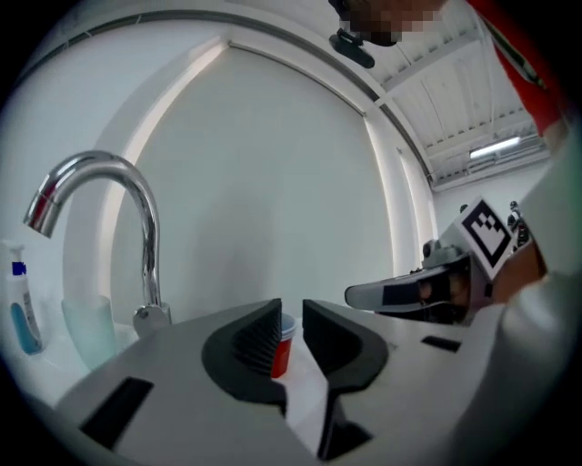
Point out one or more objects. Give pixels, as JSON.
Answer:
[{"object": "cup", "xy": [284, 344]}]

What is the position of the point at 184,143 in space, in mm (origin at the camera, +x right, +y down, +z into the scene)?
(-348, -290, 331)

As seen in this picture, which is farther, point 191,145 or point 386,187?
point 386,187

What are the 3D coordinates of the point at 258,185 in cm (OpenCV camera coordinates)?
(-11.0, -16.1, 44.6)

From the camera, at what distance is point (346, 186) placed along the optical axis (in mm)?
706

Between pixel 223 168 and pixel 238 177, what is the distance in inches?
2.31

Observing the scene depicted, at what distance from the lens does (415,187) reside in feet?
4.805

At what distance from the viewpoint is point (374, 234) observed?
785mm

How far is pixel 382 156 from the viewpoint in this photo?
3.325ft

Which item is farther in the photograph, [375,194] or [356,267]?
[375,194]

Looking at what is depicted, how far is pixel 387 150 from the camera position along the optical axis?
97.5 centimetres

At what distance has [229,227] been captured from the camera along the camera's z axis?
38.0 cm

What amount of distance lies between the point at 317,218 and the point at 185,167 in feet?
1.648

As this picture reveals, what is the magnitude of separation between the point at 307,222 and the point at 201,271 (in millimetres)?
395

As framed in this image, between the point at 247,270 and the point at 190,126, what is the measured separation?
534 mm

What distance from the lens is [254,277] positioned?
396mm

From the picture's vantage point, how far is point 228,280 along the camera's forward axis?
1.172 feet

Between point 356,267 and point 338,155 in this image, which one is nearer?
point 356,267
